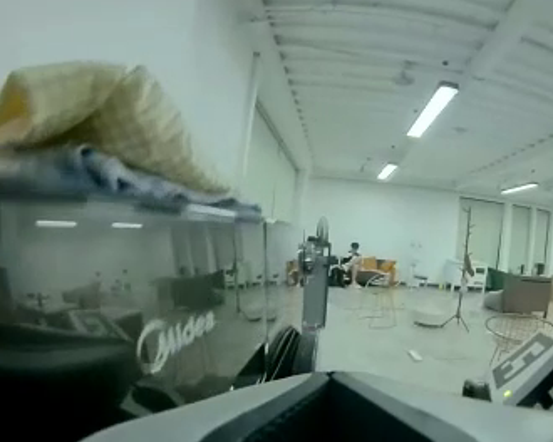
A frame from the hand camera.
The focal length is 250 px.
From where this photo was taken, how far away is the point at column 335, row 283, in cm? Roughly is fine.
520 cm
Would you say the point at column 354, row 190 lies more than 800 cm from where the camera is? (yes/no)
no
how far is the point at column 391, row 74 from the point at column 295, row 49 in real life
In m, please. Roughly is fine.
1.00 m
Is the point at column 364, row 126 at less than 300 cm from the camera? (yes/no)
no
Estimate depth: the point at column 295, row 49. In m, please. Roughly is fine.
2.25 m
